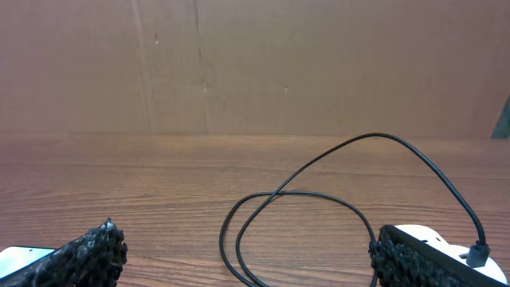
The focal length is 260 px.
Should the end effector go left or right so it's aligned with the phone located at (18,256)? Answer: left
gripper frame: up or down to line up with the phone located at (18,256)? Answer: down
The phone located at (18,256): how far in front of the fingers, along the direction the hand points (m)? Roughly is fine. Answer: about 0.15m
